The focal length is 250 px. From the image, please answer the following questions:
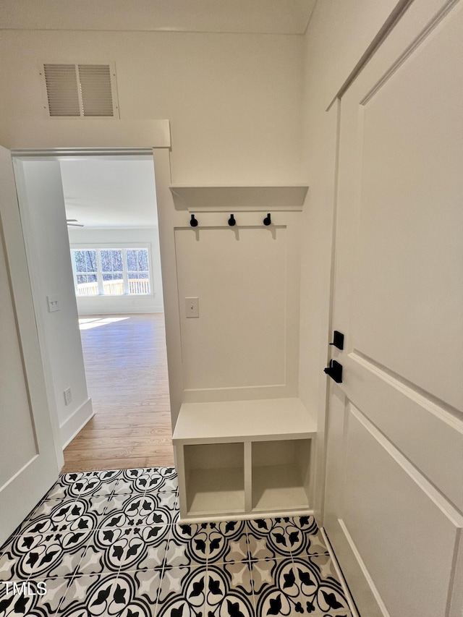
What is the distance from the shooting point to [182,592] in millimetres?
1062

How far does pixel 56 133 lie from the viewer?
4.36ft

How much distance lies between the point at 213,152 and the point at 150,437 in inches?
86.0

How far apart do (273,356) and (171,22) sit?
1.89 meters

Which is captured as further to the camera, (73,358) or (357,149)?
(73,358)

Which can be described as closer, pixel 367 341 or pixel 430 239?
pixel 430 239

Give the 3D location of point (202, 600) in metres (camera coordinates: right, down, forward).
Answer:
(-0.12, 1.24, 1.04)

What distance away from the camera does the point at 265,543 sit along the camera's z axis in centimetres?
125

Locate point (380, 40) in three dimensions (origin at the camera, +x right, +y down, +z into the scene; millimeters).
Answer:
(458, -820, 750)

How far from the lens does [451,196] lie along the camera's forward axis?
22.1 inches

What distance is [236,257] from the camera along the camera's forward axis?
148 centimetres

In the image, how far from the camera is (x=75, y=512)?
1440mm

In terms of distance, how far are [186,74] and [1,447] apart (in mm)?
2241

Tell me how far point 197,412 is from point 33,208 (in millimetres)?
1837

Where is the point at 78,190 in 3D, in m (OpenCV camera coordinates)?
(-2.31, -1.78, 3.71)

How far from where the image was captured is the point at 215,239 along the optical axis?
145cm

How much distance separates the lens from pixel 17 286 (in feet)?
4.61

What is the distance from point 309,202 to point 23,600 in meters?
2.27

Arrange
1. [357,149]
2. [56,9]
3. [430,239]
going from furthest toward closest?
[56,9]
[357,149]
[430,239]

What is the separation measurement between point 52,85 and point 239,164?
1074 mm

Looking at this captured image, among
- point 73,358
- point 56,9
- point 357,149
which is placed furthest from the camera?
point 73,358

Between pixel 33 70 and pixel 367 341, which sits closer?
pixel 367 341

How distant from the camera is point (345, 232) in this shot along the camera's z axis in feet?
3.28
